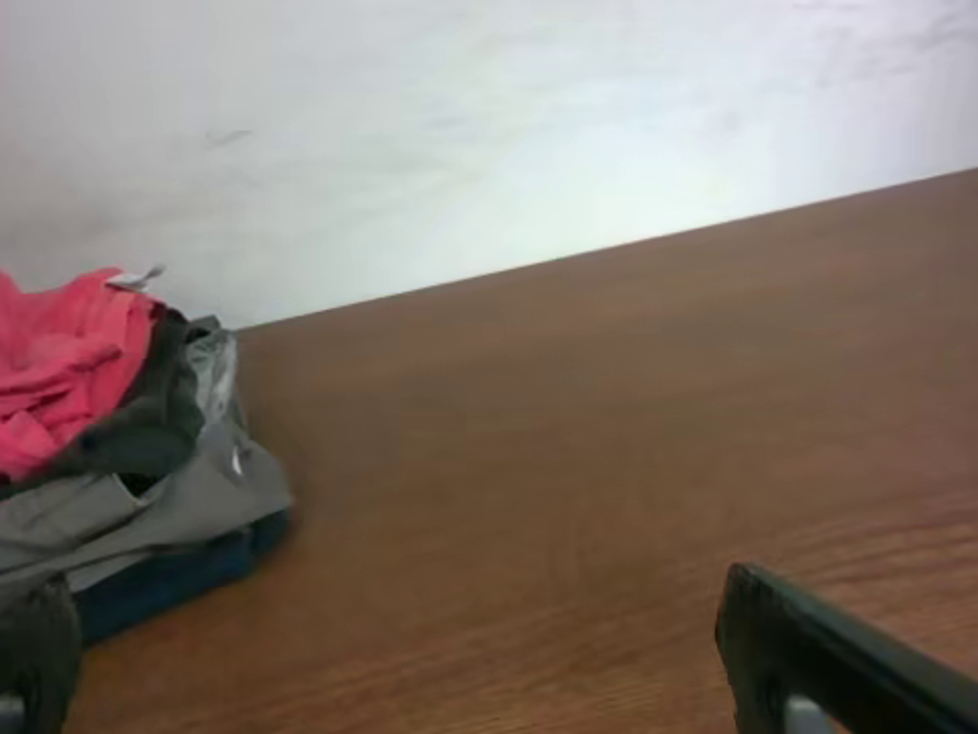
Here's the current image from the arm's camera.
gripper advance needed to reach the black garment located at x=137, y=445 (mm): 195
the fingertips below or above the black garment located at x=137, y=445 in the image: below
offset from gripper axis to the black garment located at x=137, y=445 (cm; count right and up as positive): (-12.6, -9.9)
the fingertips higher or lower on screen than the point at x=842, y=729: higher
